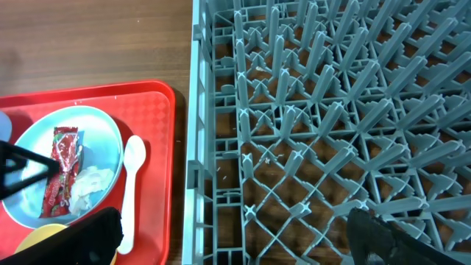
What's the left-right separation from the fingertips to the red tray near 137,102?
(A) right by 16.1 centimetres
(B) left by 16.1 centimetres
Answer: B
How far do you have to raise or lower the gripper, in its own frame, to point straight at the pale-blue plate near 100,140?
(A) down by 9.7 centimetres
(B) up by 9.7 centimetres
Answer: A
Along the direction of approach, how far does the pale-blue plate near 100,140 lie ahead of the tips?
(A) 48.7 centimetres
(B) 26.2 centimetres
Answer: B
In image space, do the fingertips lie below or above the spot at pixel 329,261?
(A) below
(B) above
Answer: B
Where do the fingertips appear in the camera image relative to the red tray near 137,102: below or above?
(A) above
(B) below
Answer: B
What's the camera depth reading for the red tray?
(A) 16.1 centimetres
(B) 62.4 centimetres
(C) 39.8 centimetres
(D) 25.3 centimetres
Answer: C
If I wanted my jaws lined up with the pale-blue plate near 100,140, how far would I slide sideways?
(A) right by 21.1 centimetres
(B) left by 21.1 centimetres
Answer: B
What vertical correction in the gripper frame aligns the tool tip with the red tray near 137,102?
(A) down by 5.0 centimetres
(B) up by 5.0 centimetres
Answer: A
